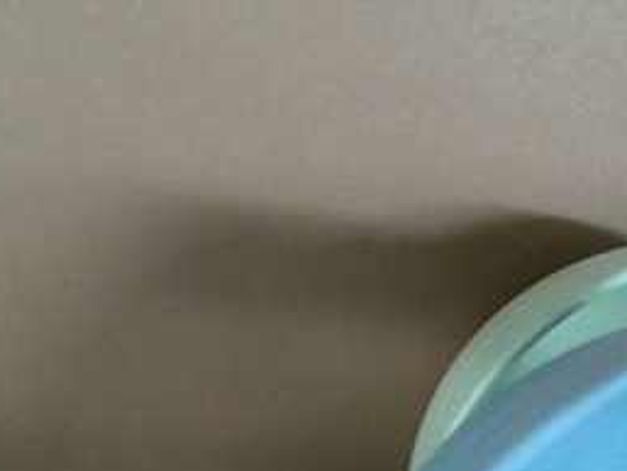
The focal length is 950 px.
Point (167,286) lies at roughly 23.0 centimeters from the camera.
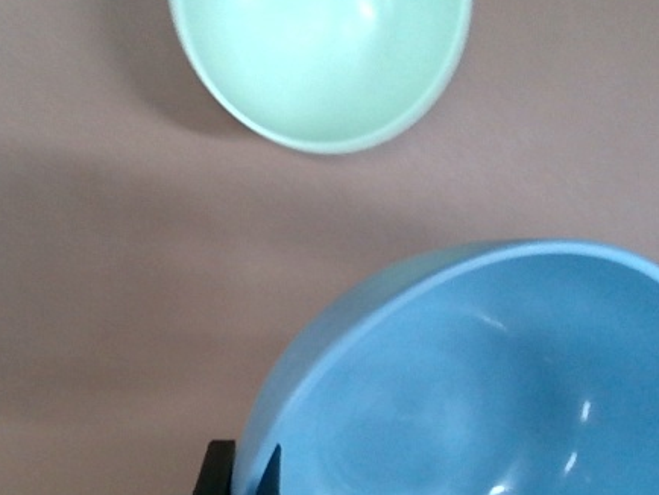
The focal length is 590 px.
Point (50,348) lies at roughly 29.5 centimeters from the camera.
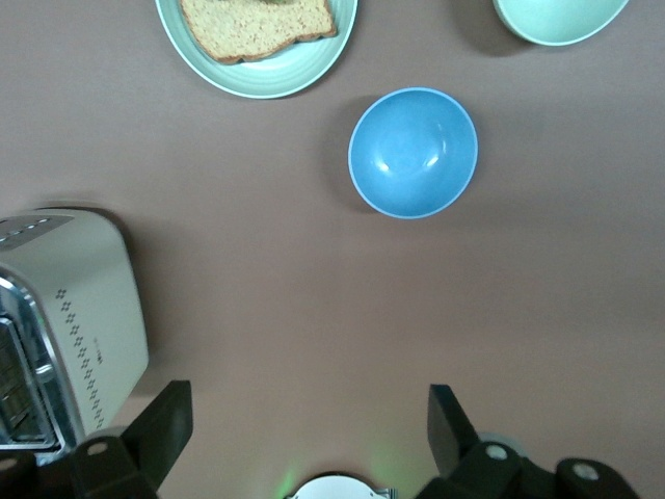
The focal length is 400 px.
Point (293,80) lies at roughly 43.1 centimeters from the camera.
